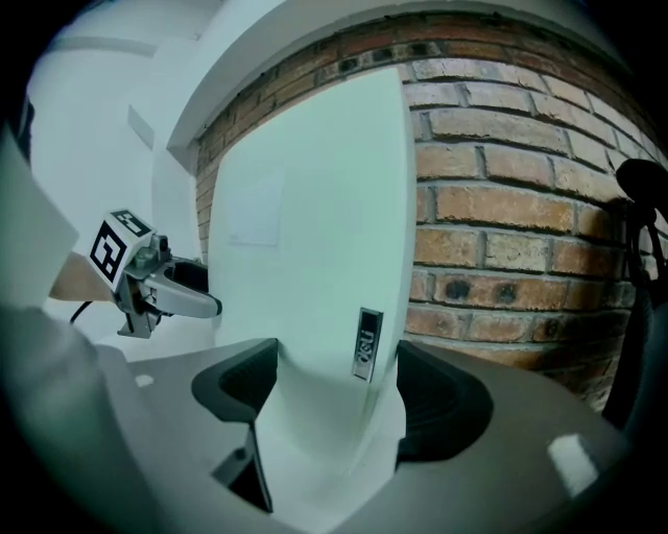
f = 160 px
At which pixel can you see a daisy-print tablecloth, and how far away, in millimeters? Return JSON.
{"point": null, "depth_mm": null}
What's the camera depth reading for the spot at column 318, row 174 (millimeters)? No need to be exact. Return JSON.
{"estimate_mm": 77}
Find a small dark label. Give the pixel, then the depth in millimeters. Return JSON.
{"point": [365, 341], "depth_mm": 65}
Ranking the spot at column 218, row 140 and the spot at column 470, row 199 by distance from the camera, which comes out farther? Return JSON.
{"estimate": "spot at column 218, row 140"}
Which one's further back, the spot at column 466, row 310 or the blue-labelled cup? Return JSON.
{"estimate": null}
